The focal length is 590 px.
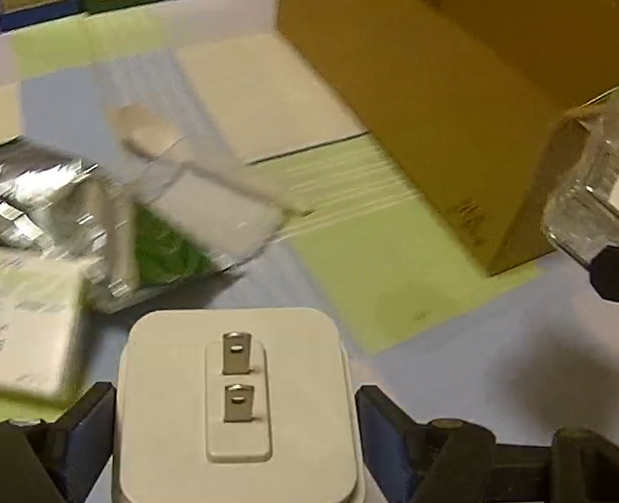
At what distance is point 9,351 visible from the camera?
0.258 m

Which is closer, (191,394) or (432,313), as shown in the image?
(191,394)

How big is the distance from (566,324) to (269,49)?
1.173 feet

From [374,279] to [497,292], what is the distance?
0.273ft

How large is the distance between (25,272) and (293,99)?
280 mm

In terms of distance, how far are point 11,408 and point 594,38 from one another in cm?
52.5

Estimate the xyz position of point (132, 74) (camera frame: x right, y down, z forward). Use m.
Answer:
(-0.151, -0.154, 0.478)

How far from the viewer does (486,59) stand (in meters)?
0.315

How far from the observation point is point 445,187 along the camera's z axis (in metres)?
0.390

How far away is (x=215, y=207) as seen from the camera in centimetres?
38.5

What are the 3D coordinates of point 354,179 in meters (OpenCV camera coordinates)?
(0.033, -0.052, 0.424)

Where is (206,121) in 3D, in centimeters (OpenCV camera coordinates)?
(-7.9, -10.2, 44.6)

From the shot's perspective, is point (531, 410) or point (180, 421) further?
point (531, 410)

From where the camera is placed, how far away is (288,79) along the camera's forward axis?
0.501 metres

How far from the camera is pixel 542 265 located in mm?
390

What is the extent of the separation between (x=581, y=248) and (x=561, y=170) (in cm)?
15.1

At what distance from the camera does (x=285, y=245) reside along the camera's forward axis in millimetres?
372

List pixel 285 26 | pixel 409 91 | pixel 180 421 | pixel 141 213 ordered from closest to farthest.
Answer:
pixel 180 421 → pixel 141 213 → pixel 409 91 → pixel 285 26

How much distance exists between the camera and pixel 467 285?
1.212 feet

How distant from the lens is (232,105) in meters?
0.465

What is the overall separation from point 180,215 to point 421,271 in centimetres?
15.9

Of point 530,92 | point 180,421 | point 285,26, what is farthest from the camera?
point 285,26

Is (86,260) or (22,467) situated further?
(86,260)
